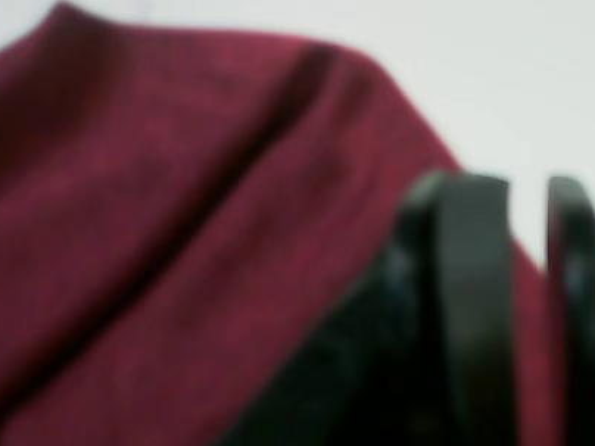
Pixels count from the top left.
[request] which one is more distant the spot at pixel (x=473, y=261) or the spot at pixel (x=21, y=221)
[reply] spot at pixel (x=21, y=221)
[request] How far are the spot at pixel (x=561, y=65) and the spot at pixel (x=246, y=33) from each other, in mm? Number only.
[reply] 75
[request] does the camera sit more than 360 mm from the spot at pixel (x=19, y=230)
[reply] no
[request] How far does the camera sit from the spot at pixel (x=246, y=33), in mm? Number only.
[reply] 206
